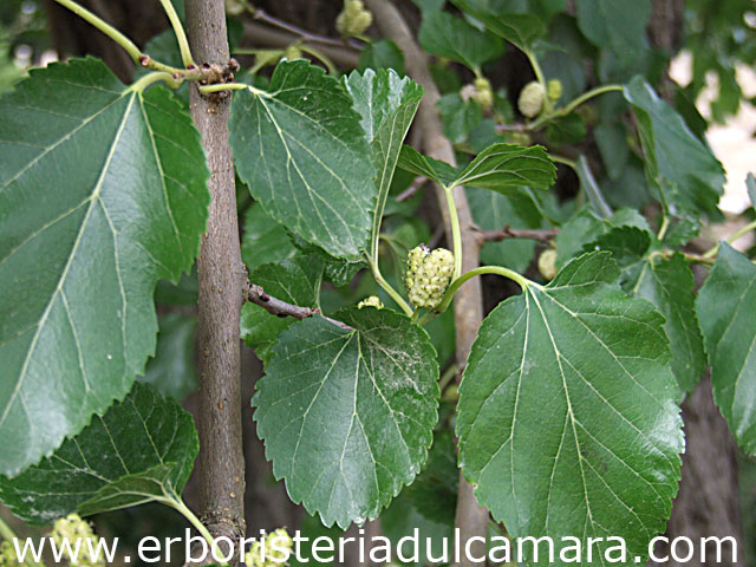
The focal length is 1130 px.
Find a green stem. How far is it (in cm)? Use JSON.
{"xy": [455, 232], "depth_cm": 33.1}
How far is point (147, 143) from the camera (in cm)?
26.9
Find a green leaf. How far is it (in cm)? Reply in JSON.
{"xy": [347, 410], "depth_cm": 30.1}
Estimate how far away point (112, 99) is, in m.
0.270
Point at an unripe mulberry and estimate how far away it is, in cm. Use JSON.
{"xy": [428, 275], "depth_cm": 31.7}
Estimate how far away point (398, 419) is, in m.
0.296
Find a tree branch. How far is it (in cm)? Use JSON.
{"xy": [282, 306], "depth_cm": 30.9}
